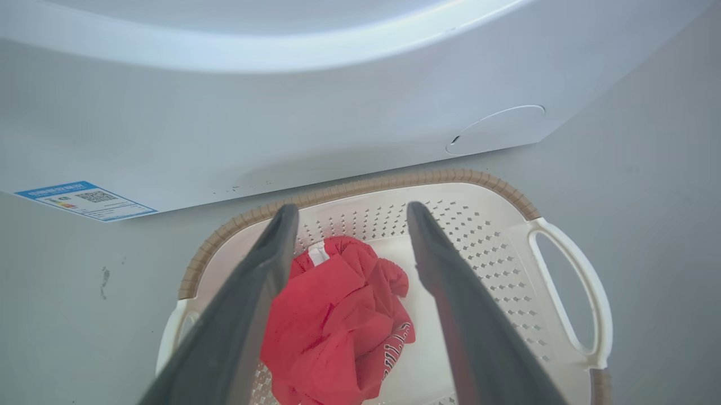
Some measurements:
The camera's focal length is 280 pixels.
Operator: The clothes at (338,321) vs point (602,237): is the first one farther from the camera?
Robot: no
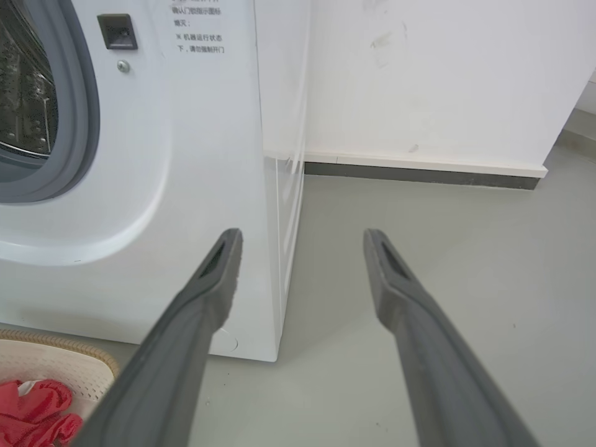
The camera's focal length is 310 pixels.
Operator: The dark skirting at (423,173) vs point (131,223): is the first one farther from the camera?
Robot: yes
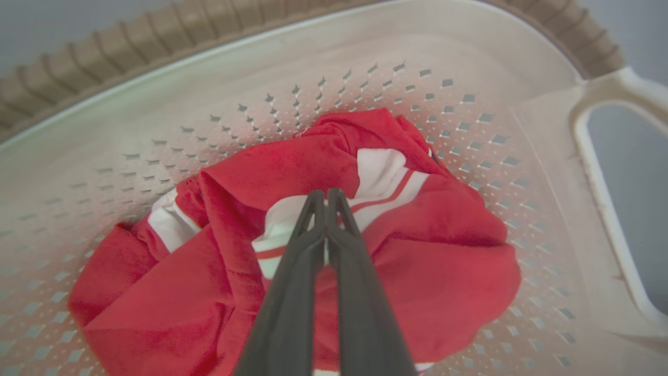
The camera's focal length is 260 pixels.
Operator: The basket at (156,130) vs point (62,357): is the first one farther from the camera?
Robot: no
